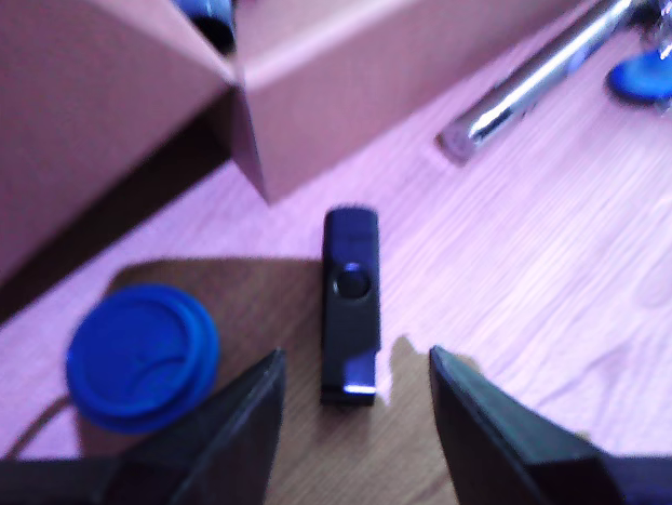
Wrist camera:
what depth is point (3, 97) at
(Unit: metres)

0.093 m or so.

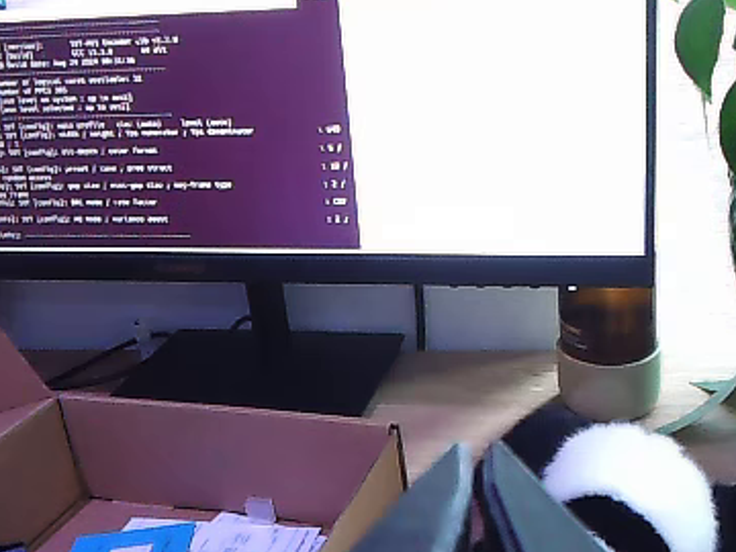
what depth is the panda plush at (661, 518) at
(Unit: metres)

0.387 m or so.

